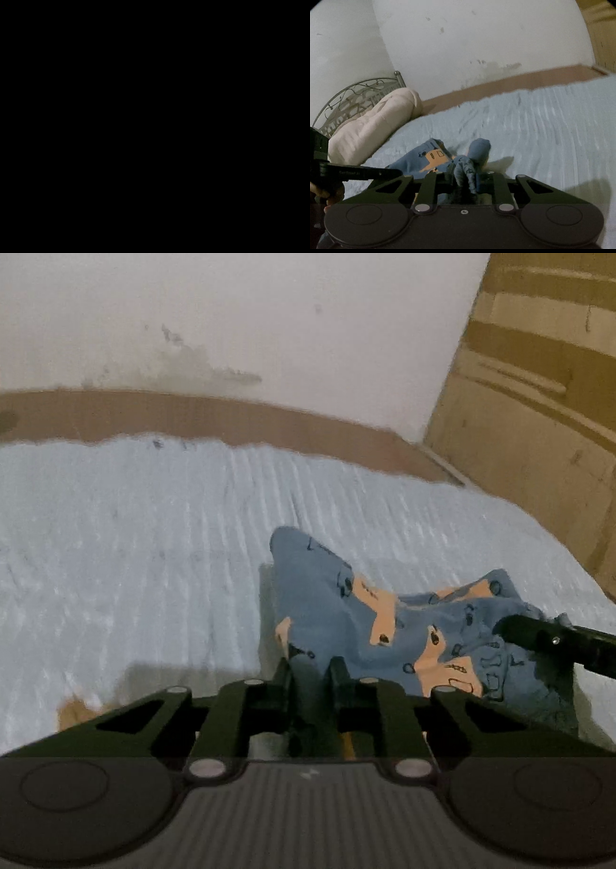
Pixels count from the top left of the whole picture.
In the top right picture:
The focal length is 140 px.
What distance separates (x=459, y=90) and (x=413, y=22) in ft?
3.54

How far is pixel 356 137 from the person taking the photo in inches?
22.48

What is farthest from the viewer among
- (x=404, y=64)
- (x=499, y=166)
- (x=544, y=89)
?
(x=404, y=64)

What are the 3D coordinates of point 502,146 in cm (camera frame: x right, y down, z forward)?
(7.6, 3.1, 27.8)

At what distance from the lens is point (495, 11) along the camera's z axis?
3.037 ft

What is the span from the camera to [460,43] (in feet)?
4.12

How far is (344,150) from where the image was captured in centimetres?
50.2

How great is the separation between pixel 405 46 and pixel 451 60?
2.441 feet

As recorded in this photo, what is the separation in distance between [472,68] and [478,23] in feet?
1.57

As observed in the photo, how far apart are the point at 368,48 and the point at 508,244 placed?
226.9cm

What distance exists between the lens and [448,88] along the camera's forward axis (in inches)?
64.05

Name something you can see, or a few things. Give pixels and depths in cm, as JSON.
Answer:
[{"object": "rolled cream blanket", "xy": [373, 122], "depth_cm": 67.0}, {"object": "metal headboard", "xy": [353, 96], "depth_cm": 128.9}]

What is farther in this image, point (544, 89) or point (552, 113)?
point (544, 89)

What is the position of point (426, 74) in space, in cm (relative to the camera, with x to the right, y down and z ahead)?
(-48.2, -70.7, 164.5)

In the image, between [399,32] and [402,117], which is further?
[399,32]

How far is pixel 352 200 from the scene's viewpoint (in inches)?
1.89

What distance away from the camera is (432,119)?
2.235ft

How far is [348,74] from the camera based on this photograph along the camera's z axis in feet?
3.92
